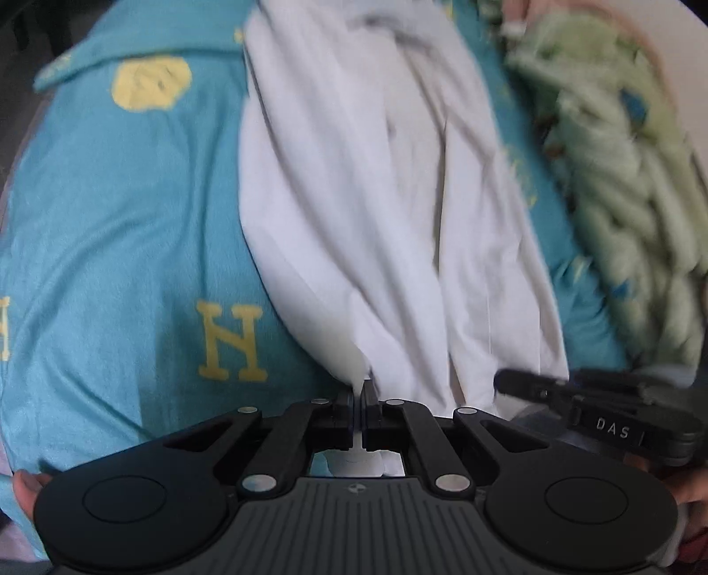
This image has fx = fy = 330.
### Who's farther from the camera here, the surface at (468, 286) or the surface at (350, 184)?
The surface at (468, 286), it's more distant.

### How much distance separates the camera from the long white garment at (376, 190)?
7.4 inches.

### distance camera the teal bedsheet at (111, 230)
Approximately 6.1 inches.

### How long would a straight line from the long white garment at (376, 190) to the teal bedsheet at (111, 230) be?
That's roughly 6.5 inches.

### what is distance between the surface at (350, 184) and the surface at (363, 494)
That's roughly 6.7 inches.

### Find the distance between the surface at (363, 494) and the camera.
Depth: 2.3 inches.

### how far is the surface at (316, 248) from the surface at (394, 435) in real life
5.1 inches or so.

